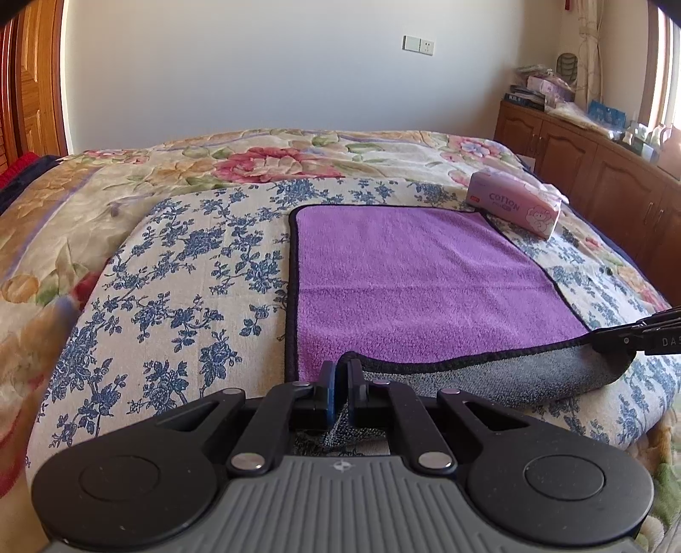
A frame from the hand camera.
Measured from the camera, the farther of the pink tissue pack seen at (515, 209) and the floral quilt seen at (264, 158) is the floral quilt.
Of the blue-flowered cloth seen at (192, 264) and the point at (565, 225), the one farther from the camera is the point at (565, 225).
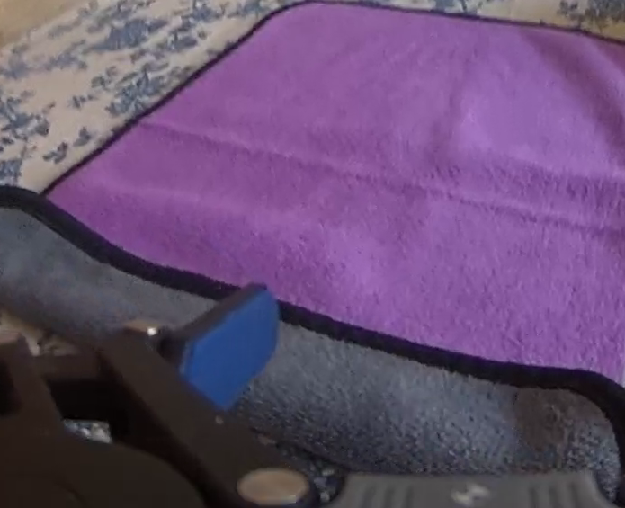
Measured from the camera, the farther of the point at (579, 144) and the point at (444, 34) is the point at (444, 34).
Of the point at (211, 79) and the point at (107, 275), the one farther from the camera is the point at (211, 79).
